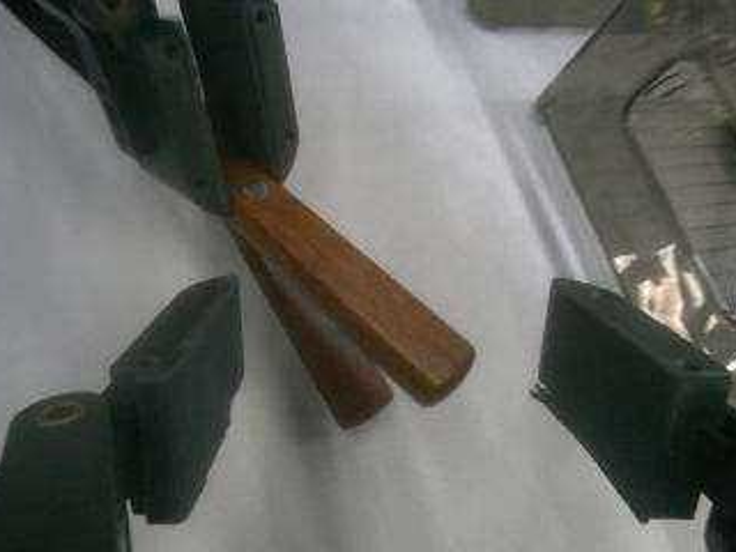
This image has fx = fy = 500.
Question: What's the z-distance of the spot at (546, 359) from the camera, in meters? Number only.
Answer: 0.096

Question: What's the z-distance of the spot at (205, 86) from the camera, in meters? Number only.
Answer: 0.118

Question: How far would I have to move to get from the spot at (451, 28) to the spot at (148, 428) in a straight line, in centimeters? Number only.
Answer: 21.3

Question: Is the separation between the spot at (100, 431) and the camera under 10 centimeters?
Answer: yes

